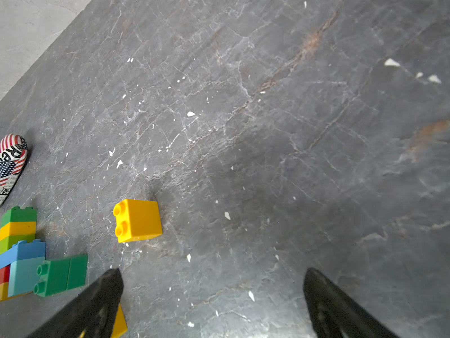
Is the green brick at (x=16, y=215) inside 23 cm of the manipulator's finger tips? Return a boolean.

false

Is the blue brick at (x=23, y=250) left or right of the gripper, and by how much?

26.2 cm to the left

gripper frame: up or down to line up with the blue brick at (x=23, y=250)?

down

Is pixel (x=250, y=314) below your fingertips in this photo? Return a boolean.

true

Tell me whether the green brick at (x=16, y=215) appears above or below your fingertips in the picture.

above

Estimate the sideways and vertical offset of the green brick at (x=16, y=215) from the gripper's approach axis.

30.3 cm to the left; 9.8 cm down

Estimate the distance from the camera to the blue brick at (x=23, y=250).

25.6 cm

